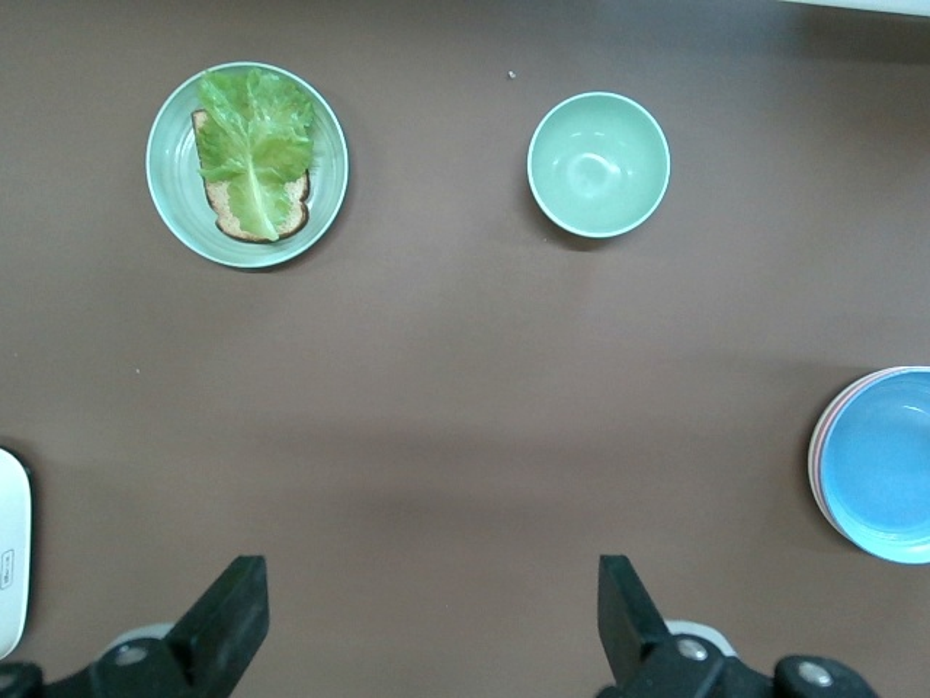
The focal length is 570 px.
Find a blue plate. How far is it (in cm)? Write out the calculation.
Position in the image: (876, 447)
Edges: (874, 381), (874, 554)
Size in the image = 554 - 381 = 173 px
Physical size ≈ 17.6 cm
Depth = focal length · physical size / size in the image = 570 · 17.6 / 173 = 58.0 cm
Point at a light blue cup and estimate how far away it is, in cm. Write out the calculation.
Position in the image: (599, 160)
Edges: (599, 92), (599, 237)
Size in the image = 237 - 92 = 145 px
Physical size ≈ 13.7 cm
Depth = focal length · physical size / size in the image = 570 · 13.7 / 145 = 53.9 cm
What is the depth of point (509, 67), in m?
0.57
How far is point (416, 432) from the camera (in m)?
0.59
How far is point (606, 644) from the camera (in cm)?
14.0
